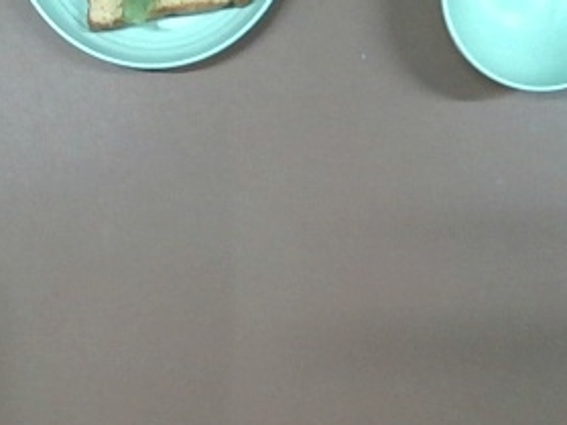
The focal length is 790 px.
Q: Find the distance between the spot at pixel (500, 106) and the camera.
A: 58.8cm
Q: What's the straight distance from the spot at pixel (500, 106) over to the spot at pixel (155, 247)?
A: 27.3cm
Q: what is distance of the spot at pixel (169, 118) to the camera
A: 57.9cm
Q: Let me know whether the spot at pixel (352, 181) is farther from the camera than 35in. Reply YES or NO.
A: NO
